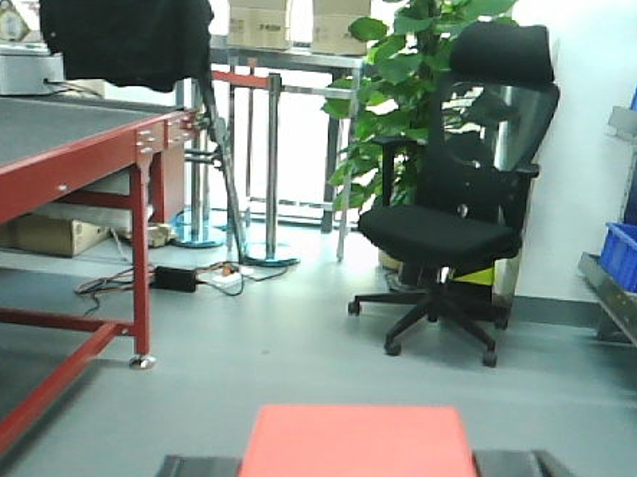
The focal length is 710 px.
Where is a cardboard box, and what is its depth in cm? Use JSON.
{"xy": [259, 7], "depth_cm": 320.5}
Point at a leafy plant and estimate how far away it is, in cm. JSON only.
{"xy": [407, 61], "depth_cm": 300.1}
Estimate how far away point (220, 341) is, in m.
2.621
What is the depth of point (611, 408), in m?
2.359
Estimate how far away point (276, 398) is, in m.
2.241
